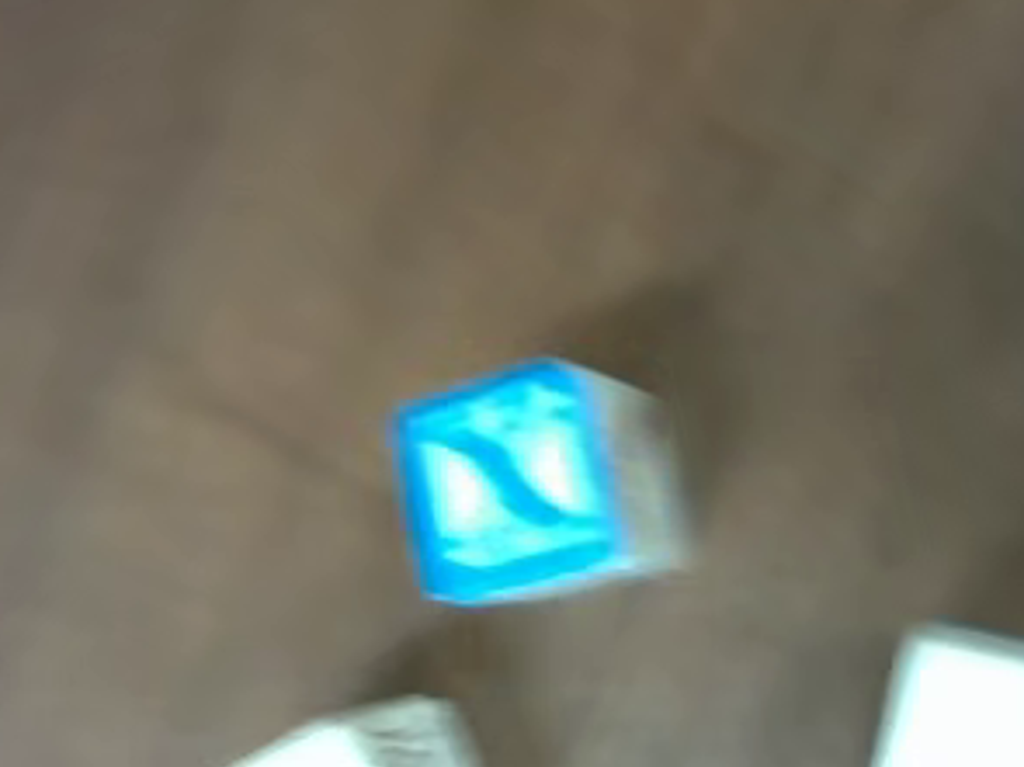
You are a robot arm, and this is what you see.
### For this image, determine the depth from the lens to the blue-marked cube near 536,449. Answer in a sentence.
The range from the camera to the blue-marked cube near 536,449 is 16.4 centimetres.

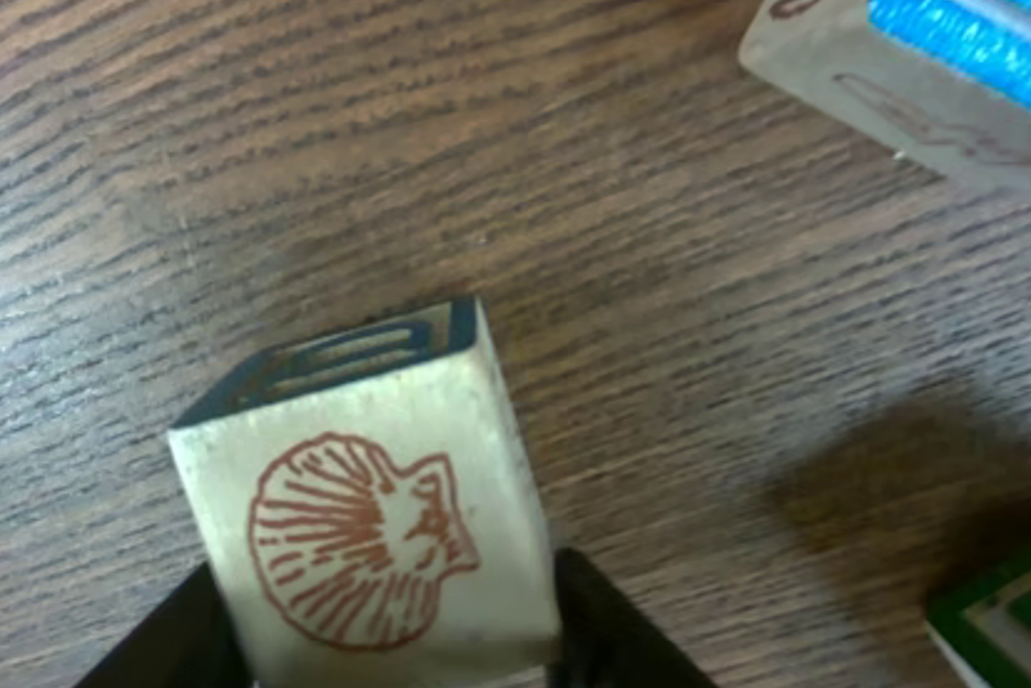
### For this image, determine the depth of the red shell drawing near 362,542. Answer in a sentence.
The range from the camera to the red shell drawing near 362,542 is 7.5 centimetres.

